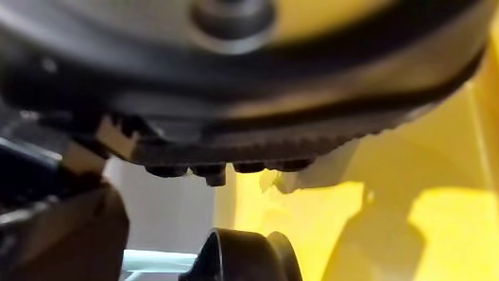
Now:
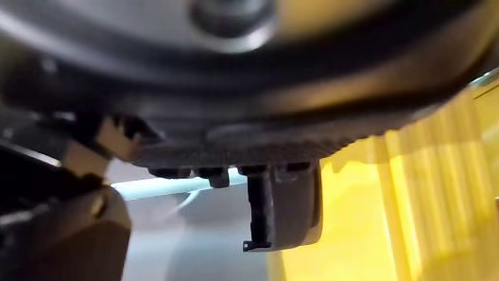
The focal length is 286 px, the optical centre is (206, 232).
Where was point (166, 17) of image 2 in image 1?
moved
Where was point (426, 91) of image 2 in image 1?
on the gripper
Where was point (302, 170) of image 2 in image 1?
on the gripper
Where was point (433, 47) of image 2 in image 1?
on the gripper
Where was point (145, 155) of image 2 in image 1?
on the gripper
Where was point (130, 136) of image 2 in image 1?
on the gripper
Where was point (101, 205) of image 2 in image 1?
on the gripper
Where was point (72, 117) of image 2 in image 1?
on the gripper
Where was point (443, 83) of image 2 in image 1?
on the gripper
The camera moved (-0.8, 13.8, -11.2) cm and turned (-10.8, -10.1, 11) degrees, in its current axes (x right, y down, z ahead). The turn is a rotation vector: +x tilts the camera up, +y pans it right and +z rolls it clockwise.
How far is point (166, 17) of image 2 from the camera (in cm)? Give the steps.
In image 1: it moved, so can't triangulate
Estimated depth ~ 4.2 cm
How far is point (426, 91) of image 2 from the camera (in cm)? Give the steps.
In image 1: it moves with the camera, so can't triangulate
Estimated depth ~ 5.0 cm
